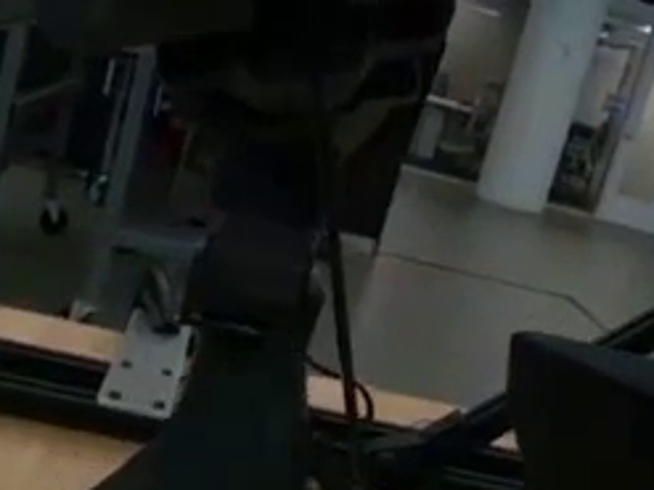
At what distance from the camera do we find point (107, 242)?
2.651m

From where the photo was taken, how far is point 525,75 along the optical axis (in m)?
4.847

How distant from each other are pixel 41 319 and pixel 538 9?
4.537 metres

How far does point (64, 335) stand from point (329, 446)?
0.802ft

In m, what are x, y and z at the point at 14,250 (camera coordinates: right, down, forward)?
(-1.102, 0.017, 3.043)

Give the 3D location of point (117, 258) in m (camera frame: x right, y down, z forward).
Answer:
(-0.712, 0.043, 2.942)

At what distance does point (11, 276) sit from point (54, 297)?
18.8cm

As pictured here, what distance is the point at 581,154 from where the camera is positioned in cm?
491.4

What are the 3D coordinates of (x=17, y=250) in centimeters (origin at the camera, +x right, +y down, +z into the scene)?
(-109.5, 1.7, 305.0)

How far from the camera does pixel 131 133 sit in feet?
8.329

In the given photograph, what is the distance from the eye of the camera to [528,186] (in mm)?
4942

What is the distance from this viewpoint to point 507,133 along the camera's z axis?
4.916 meters

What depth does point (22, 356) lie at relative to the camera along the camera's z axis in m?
0.601

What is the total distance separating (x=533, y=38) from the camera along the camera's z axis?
15.774ft

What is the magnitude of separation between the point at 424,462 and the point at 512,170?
4.504 metres

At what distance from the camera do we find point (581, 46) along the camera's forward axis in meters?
4.755

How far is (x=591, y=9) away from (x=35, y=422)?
470.2cm
